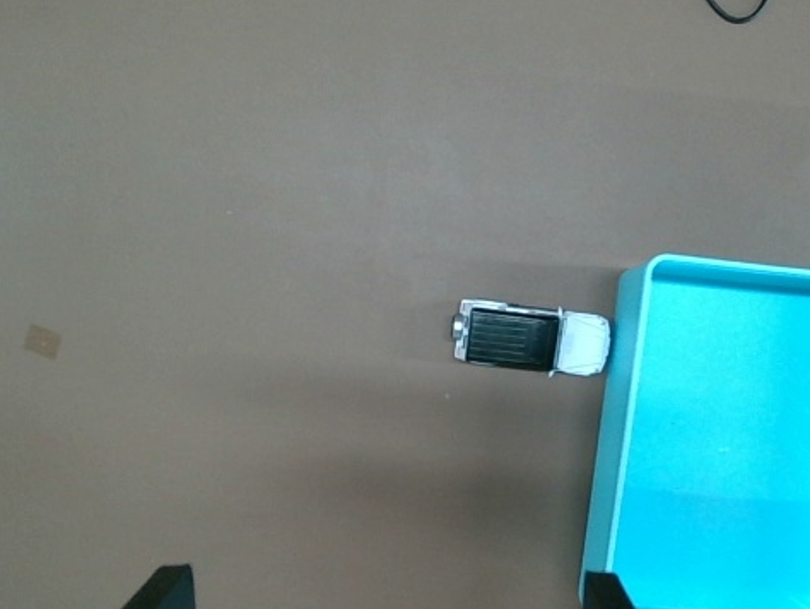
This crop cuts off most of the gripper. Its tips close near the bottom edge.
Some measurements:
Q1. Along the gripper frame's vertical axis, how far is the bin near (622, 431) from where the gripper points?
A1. down by 38 millimetres

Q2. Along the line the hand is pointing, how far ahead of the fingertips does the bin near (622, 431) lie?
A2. 310 millimetres

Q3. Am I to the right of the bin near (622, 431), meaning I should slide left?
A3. no

